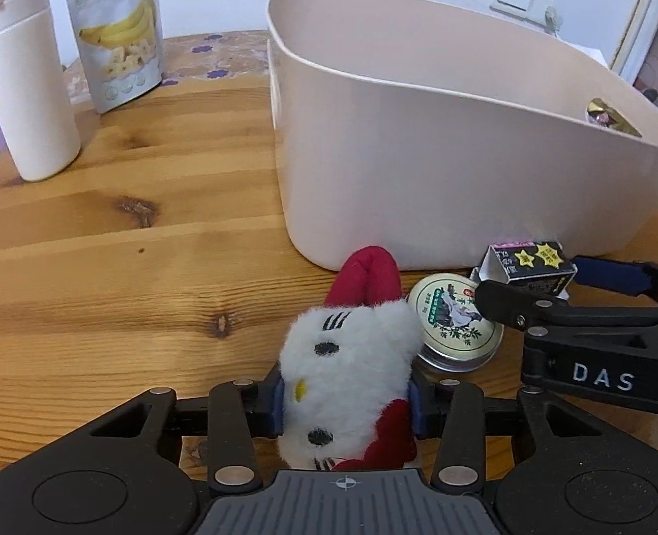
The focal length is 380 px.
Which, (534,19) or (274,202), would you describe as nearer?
(274,202)

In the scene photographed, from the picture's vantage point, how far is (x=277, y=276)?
202mm

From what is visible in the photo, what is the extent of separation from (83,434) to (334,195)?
0.124 meters

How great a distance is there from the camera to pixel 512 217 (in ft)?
0.549

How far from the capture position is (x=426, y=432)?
96mm

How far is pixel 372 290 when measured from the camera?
149mm

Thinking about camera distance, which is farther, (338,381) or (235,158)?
(235,158)

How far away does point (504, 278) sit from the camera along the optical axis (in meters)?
0.174

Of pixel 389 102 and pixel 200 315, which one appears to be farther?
pixel 200 315

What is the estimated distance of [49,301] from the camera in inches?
6.89

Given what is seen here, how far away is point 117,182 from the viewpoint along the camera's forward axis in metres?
0.240

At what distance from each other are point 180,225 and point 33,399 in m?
0.135

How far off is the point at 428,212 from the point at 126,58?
12.70 inches

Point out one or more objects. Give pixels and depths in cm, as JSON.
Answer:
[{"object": "tub", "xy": [450, 160], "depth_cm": 13.5}, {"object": "black box", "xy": [531, 264], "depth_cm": 17.6}, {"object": "bench", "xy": [119, 267], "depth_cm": 19.5}, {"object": "white plush toy", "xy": [343, 374], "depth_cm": 11.1}, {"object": "round tin", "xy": [455, 326], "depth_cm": 16.8}]

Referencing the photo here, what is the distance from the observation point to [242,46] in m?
0.424

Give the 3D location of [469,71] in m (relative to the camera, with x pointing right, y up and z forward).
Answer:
(0.124, 0.177, 0.292)

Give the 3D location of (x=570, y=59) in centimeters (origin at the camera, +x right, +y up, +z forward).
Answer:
(22.6, 20.0, 26.6)
